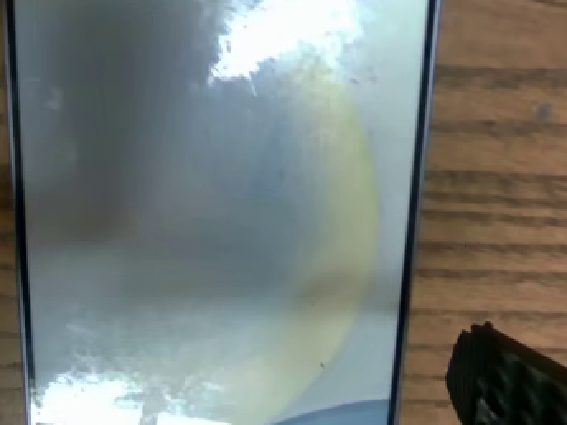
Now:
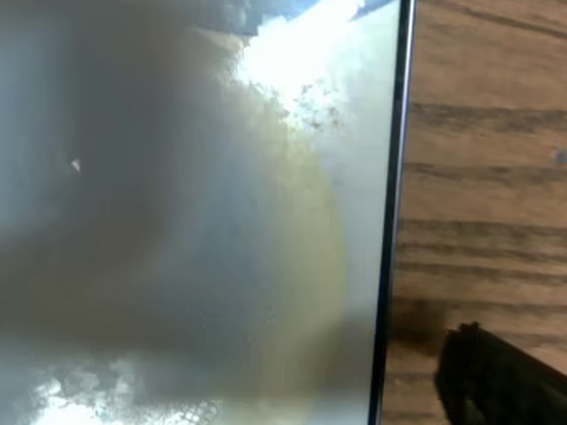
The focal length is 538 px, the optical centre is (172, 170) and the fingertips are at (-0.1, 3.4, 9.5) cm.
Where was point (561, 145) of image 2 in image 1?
[542, 100]
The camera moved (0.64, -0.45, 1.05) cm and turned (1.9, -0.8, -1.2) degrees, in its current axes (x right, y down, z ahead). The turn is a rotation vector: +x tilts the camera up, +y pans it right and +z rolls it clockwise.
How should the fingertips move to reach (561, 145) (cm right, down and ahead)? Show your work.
Same point in image 1: (542, 100)
Lens distortion: small
Without the rotation = (542, 100) rotated by (-1.9, 0.8, 1.2) degrees = (553, 125)
Shift in y = 125 − 145 = -20 px
Pixels from centre = 125 − 170 = -45 px
Depth = (focal length × move down − pixels from centre × move ahead) ÷ shift = (538 × (-0.45) − (-45) × 1.05) ÷ (-20) = (-242.1 − (-47.25)) ÷ (-20) = -194.85 ÷ (-20) = 9.7 cm
Right of the camera = (x − centre x) × depth ÷ focal length = (561 − 172) × 9.7 ÷ 538 = 7.0 cm
Down from the camera = (y − centre y) × depth ÷ focal length = (145 − 170) × 9.7 ÷ 538 = -0.5 cm
From the fingertips = (right, down, depth) − fingertips = (7.0, -0.5, 9.7) − (-0.1, 3.4, 9.5) = (7.1, -3.9, 0.2) cm
Between the fingers? no
